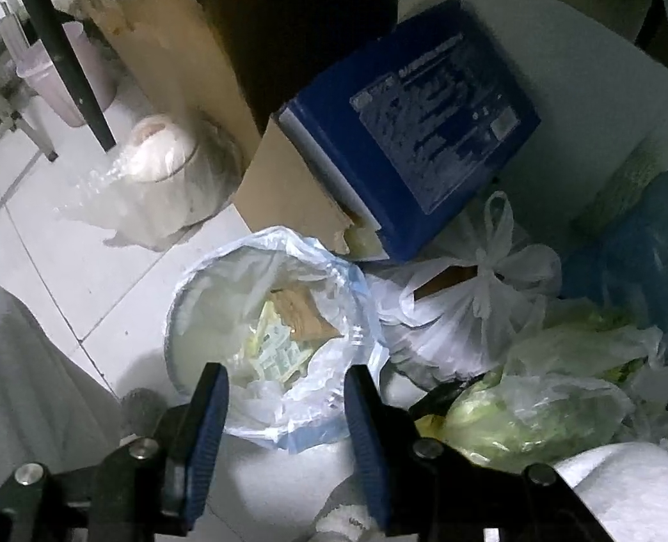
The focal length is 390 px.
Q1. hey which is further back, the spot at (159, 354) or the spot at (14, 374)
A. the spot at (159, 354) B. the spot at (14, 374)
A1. A. the spot at (159, 354)

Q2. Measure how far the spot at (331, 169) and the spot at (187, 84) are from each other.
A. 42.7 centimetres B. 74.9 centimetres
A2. A. 42.7 centimetres

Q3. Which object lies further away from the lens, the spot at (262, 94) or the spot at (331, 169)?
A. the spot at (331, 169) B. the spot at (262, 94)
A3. B. the spot at (262, 94)

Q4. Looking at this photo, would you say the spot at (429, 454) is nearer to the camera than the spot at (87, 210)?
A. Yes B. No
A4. A. Yes

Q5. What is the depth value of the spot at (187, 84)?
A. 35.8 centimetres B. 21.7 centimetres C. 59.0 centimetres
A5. C. 59.0 centimetres

